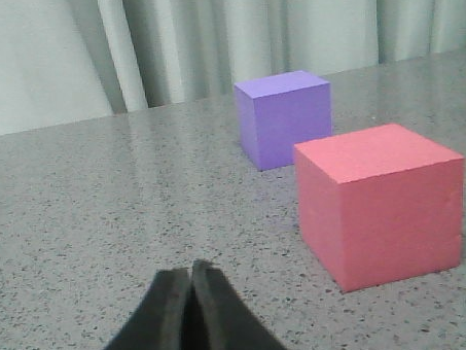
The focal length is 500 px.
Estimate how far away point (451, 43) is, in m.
0.66
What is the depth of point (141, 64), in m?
0.65
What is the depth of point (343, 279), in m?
0.24
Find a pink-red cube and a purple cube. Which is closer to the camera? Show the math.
Pink-red cube: at (380, 187), depth ≈ 22.5 cm
Purple cube: at (284, 109), depth ≈ 38.1 cm
Compare the depths: 22.5 < 38.1
Answer: pink-red cube
